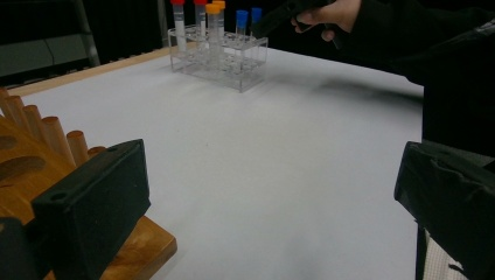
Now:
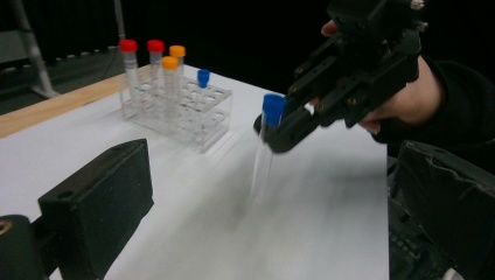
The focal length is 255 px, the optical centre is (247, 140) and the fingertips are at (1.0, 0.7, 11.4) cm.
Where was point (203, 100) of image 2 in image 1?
[242, 44]
